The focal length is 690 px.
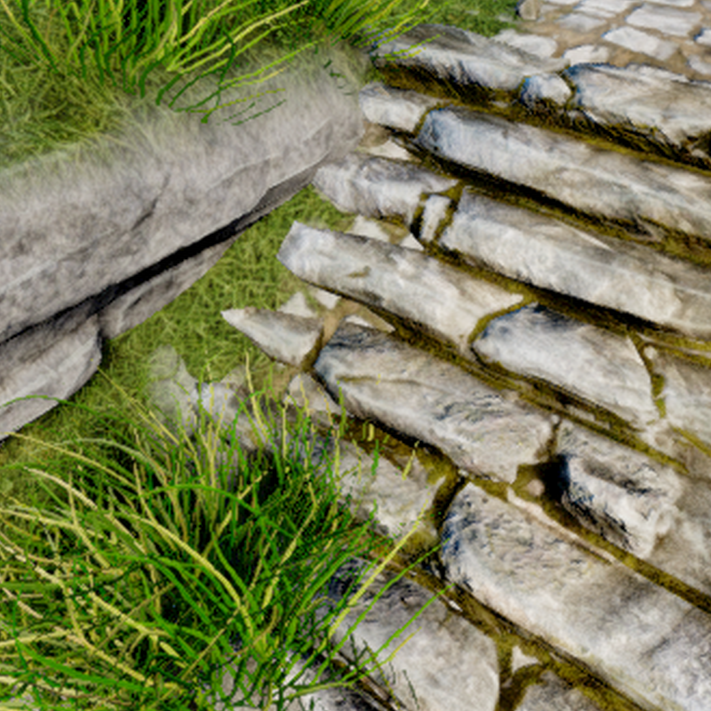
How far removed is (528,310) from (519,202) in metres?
0.52

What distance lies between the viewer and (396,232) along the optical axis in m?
2.87

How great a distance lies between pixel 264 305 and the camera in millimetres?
2753

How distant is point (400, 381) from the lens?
2.53 meters

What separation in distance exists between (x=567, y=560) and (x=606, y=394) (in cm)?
54

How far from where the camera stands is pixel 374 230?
2869 mm

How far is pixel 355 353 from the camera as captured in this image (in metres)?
2.61

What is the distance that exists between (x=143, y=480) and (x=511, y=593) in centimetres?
123

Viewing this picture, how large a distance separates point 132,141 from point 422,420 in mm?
1313

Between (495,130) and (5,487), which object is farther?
(495,130)

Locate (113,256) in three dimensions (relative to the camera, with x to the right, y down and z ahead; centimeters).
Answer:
(-74, -32, 207)

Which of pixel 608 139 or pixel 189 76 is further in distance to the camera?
pixel 608 139

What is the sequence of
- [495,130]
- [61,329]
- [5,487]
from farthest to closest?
[495,130], [5,487], [61,329]

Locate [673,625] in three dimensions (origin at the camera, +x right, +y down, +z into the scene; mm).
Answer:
(910, 758, 2145)

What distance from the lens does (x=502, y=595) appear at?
7.08ft

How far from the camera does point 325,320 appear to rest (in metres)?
2.75

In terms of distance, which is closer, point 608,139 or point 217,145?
point 217,145

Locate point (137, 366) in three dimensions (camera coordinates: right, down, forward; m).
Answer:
(-0.84, 0.02, 2.63)

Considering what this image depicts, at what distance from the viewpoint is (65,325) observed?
221 cm

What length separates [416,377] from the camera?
2553mm

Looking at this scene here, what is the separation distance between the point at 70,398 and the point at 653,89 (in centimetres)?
263

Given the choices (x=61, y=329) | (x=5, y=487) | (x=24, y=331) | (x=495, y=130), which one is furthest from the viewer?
(x=495, y=130)

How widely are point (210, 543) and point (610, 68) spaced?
2565mm
